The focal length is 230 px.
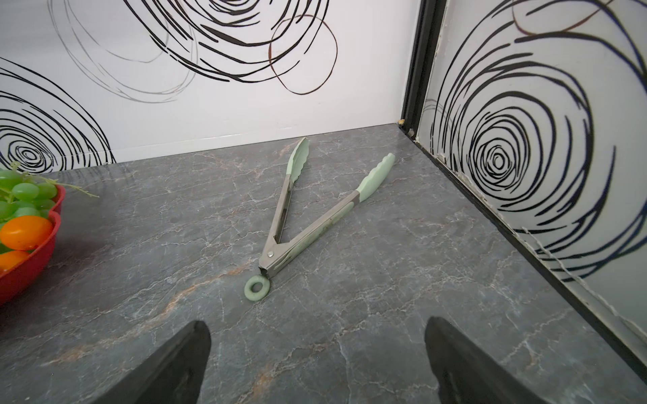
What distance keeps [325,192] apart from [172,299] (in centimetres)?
20.5

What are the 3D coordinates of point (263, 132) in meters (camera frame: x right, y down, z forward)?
(-0.111, -0.133, 0.473)

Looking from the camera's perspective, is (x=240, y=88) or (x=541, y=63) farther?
(x=240, y=88)

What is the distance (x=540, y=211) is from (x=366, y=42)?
354 mm

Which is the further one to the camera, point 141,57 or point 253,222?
point 141,57

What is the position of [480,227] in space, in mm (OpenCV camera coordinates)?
(182, 27, 251)

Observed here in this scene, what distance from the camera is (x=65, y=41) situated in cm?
35.8

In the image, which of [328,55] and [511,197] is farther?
[328,55]

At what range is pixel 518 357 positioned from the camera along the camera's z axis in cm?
16.5

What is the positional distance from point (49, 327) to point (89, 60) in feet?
1.279

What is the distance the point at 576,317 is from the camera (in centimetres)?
18.0

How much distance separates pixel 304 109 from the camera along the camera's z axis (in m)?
0.457

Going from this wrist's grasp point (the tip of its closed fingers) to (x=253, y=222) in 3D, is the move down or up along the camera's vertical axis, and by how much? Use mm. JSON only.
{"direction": "up", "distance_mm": 26}

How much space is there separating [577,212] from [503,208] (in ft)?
0.276

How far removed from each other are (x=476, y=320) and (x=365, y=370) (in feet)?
0.329

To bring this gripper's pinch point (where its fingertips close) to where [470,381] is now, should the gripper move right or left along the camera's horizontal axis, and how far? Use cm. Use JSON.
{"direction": "right", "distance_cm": 4.6}

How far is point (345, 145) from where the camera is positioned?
0.407 meters

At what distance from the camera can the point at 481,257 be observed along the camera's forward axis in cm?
22.5

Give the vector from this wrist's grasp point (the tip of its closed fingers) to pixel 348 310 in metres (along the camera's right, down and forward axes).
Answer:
(0.027, 0.038, 0.102)

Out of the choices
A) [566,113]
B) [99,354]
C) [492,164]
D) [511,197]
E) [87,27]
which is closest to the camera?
[99,354]

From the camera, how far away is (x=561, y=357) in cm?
16.2

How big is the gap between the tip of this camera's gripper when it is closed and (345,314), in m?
0.110

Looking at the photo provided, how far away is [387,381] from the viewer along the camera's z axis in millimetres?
160

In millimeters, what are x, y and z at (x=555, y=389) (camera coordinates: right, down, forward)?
(159, 117, 151)

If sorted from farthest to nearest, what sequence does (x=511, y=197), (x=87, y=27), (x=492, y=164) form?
(x=87, y=27) → (x=492, y=164) → (x=511, y=197)

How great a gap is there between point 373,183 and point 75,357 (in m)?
0.319

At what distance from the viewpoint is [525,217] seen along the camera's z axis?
280mm
